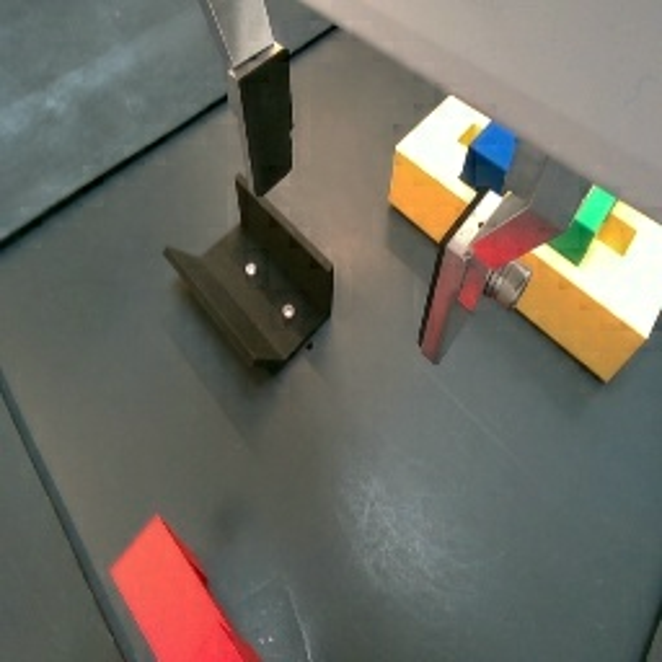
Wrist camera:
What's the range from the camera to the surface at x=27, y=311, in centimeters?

Around 36.1 cm

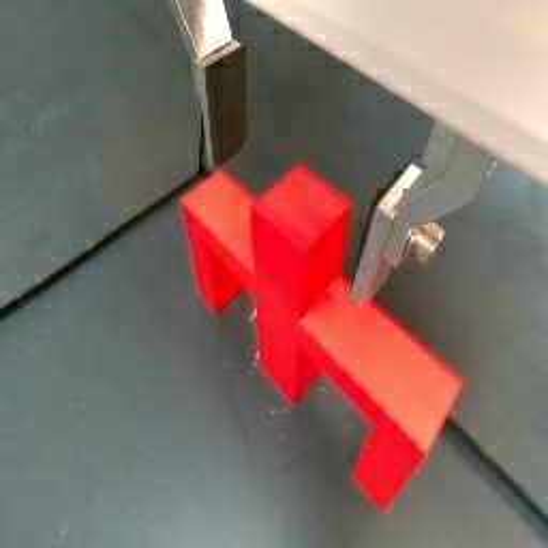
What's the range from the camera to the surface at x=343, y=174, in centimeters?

Around 23.4 cm

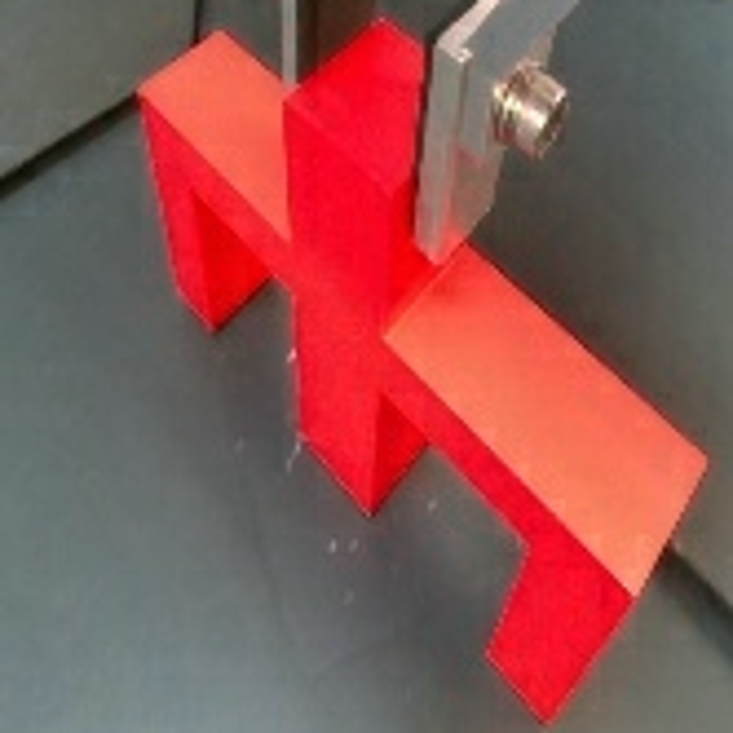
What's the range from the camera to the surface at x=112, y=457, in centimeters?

Around 21.6 cm

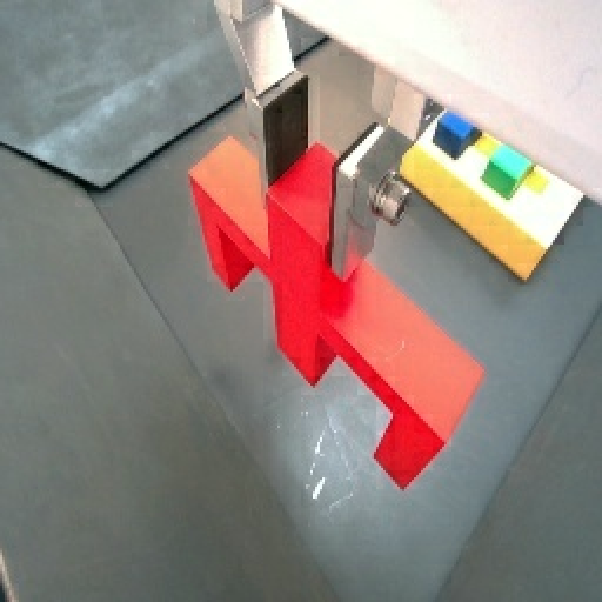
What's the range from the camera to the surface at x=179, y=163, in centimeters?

Around 54.9 cm

